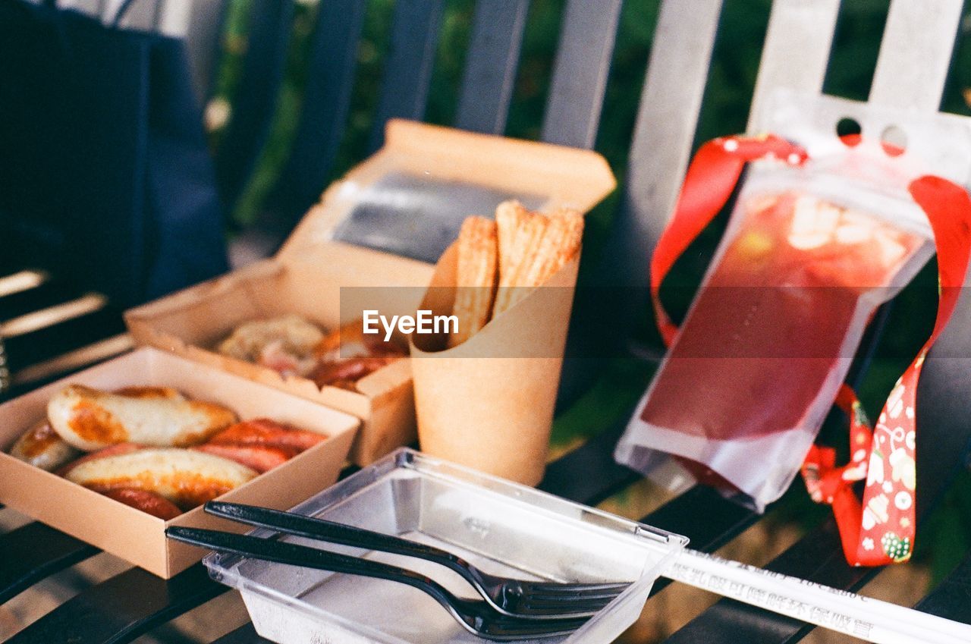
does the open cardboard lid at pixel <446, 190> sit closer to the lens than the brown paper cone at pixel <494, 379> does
no
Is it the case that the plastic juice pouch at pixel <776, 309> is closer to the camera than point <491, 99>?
yes
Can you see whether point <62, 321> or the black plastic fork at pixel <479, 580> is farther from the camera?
Measured from the camera, the farther of point <62, 321> and the black plastic fork at pixel <479, 580> is point <62, 321>.
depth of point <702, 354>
Looking through the camera, point <702, 354> is about 26.8 inches away.
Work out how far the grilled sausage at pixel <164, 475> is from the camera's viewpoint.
Relative to the camera, the grilled sausage at pixel <164, 475> sits at a depth of 23.6 inches.
